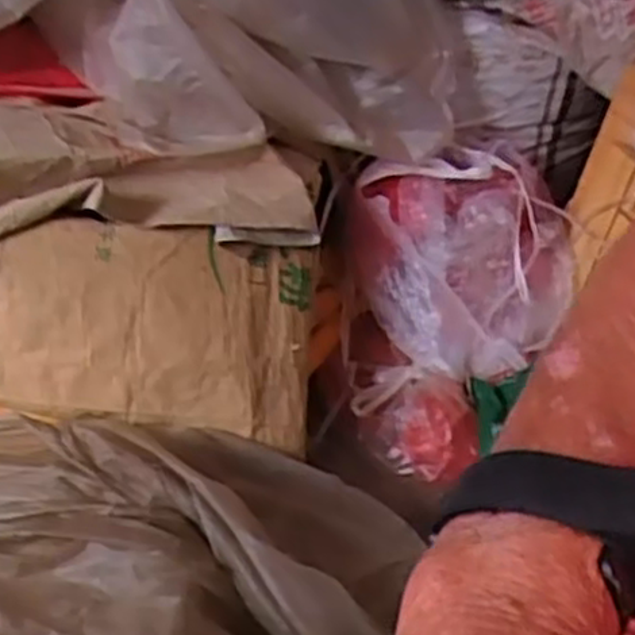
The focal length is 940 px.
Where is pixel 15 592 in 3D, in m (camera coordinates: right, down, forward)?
(-0.234, 0.213, 0.710)

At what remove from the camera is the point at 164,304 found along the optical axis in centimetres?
86.9

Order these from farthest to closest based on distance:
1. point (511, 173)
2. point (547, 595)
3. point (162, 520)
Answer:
point (511, 173) > point (162, 520) > point (547, 595)

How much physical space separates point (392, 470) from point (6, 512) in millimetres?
410

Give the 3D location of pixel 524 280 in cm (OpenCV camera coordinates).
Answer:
(22.0, -3.9, 102.6)

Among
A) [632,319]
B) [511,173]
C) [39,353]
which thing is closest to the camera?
[632,319]

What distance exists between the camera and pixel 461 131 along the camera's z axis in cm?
107.1

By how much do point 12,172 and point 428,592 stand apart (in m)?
0.70

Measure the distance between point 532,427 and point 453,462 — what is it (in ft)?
2.33

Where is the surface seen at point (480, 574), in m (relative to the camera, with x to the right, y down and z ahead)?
(0.043, 0.069, 0.254)

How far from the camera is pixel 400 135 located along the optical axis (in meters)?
1.01

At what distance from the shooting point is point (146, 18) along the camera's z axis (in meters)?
0.89

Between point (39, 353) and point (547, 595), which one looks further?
point (39, 353)

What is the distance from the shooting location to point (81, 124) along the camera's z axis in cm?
94.3

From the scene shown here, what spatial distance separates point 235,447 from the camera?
88.1cm

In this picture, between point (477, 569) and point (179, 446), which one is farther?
point (179, 446)

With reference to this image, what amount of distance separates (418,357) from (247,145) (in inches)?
11.82

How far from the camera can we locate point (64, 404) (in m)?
0.87

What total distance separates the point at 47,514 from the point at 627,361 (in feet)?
1.90

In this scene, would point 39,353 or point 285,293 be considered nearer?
point 39,353

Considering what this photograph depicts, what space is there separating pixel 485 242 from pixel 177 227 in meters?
0.34

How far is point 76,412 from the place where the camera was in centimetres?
87.8

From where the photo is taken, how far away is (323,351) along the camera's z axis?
1.06 meters
